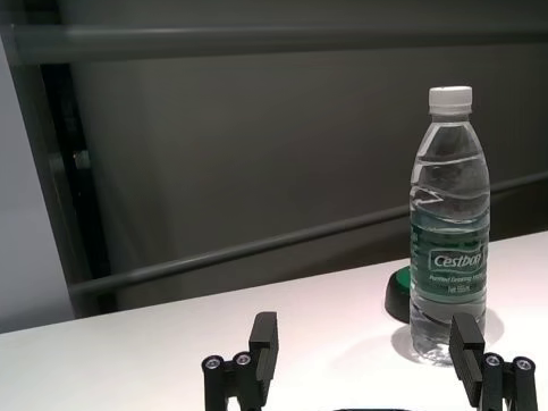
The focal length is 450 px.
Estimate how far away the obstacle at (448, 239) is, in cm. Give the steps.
Physical span ≈ 22.7 cm
Endpoints: (446, 366), (452, 87)
Apparent span = √((452 − 446)² + (366 − 87)²) = 279 px
Distance = focal length × physical span ÷ apparent span = 450 × 22.7 ÷ 279 = 36.6 cm
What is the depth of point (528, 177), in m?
1.066
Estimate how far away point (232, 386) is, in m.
0.144
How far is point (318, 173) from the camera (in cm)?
100.3
